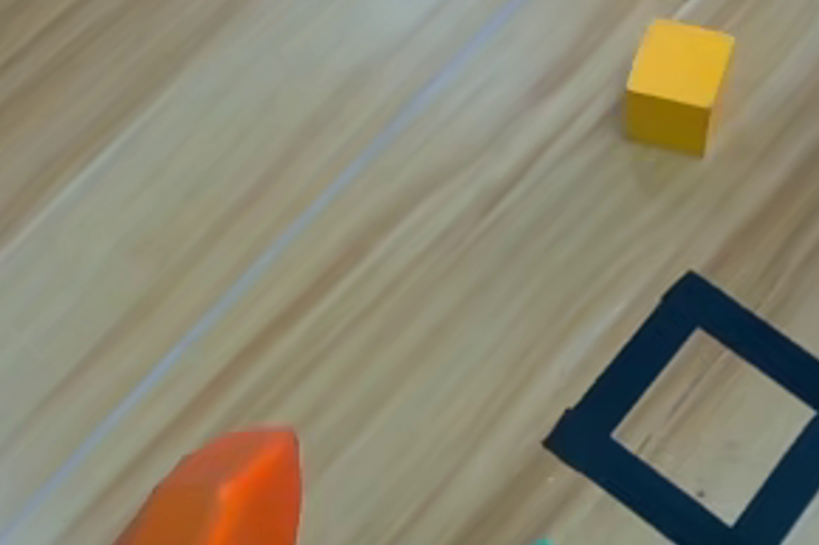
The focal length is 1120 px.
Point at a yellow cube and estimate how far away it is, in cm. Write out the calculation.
Location: (682, 63)
Edges: (660, 144), (690, 27)
Size in the image = sqrt((690 - 660)^2 + (144 - 27)^2) = 121 px
True size: about 5.2 cm
Distance from the camera = focal length * true size / size in the image = 1120 * 5.2 / 121 = 48.1 cm
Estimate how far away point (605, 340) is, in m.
0.48
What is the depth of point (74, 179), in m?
0.52
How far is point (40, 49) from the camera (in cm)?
54.8
